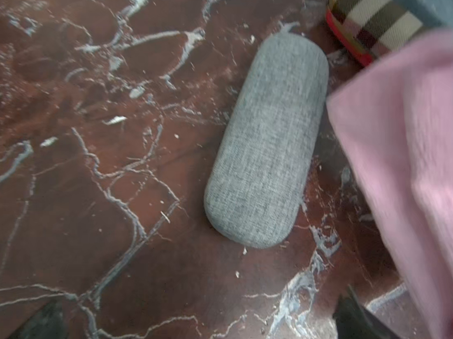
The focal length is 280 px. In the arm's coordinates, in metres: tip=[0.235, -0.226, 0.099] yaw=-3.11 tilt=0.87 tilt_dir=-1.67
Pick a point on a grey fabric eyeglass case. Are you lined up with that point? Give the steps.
Grey fabric eyeglass case: at (262, 164)
Spot straight below the gripper: (179, 293)
Error right in the picture ≈ 0.049 m
Error up in the picture ≈ 0.072 m
Picture right, in the arm's axes = (cos(yaw), sin(yaw)) = (cos(-3.11), sin(-3.11)) = (-1.000, -0.032)
Picture up, in the arm's axes = (-sin(yaw), cos(yaw)) = (0.032, -1.000)
Move = error right × picture right + error up × picture up = 0.049 × (-1.000, -0.032) + 0.072 × (0.032, -1.000) = (-0.047, -0.074) m
Target = tip + move = (0.235, -0.226) + (-0.047, -0.074) = (0.188, -0.300) m
Distance to move = √((-0.047)² + (-0.074)²) = 0.088 m
Lined up (within 0.02 m)? 0.088 ≥ 0.02, so no
